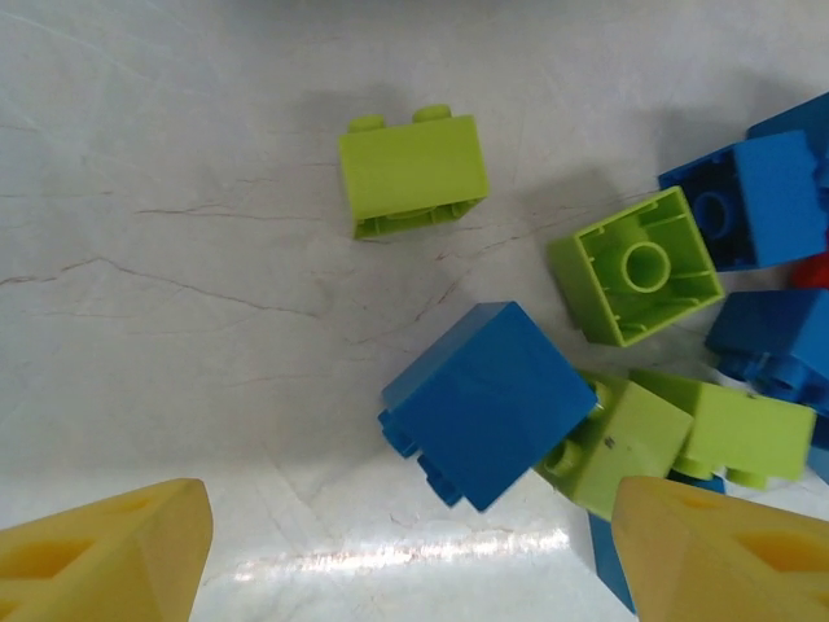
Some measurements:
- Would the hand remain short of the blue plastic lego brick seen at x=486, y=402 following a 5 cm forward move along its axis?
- no
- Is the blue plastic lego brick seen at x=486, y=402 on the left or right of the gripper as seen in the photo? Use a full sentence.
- Relative to the gripper, the blue plastic lego brick seen at x=486, y=402 is on the right.
